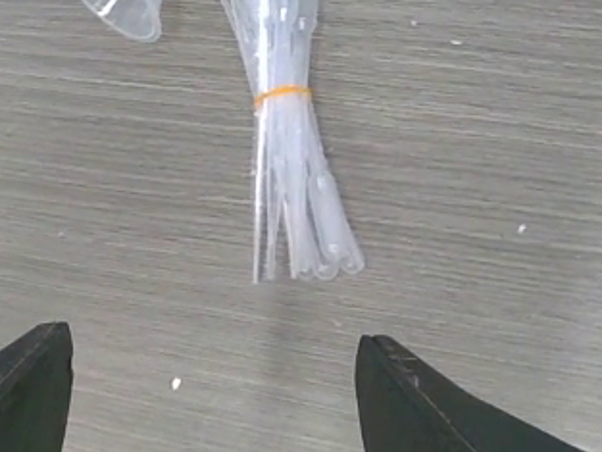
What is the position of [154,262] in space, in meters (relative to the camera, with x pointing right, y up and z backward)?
(-0.072, -0.018, -0.363)

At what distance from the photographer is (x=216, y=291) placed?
357 millimetres

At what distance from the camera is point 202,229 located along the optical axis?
0.363m

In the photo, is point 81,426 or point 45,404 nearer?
point 45,404

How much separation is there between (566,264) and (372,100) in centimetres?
11.4

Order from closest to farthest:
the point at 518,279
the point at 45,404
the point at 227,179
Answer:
1. the point at 45,404
2. the point at 518,279
3. the point at 227,179

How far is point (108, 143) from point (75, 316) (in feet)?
0.290

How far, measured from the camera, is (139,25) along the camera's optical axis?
375 mm

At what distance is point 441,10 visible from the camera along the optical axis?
36.3 centimetres

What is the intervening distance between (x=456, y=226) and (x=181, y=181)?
13.1 centimetres

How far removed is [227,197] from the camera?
363mm

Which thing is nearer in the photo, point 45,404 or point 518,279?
point 45,404

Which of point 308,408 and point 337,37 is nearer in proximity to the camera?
point 308,408

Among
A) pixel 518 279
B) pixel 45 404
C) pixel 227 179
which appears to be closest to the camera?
pixel 45 404

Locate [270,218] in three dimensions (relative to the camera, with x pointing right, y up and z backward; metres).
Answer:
(-0.014, 0.003, -0.333)

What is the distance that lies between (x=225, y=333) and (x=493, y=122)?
0.512ft

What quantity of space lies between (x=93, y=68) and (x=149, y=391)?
6.55 inches

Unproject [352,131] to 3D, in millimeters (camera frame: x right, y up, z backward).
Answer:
(23, 44, -360)

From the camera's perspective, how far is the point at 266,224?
1.174 ft

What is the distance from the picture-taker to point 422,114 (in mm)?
357

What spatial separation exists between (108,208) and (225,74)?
8.8 cm

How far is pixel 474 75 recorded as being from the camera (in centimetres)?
35.7

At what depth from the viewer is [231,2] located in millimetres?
356
